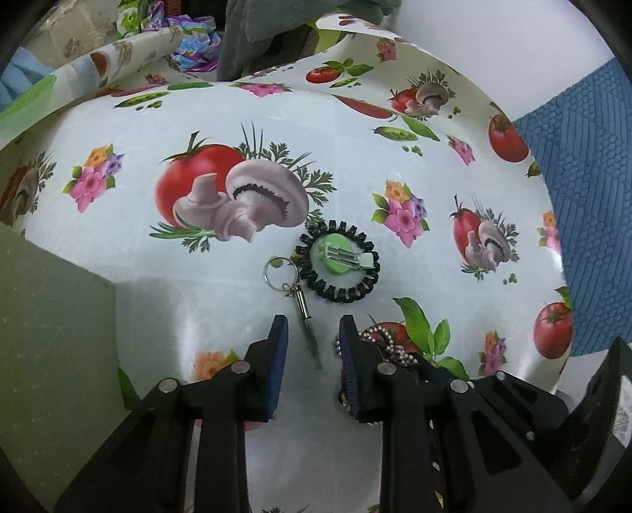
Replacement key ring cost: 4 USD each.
**please estimate depth for the green hair clip at (336, 257)
Use cm. No need to be exact. Leave out the unit.**
14

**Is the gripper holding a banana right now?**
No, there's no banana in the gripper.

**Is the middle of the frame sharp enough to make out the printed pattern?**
Yes, reasonably sharp

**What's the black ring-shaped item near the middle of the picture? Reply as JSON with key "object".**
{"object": "coiled hair tie"}

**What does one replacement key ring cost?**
4 USD

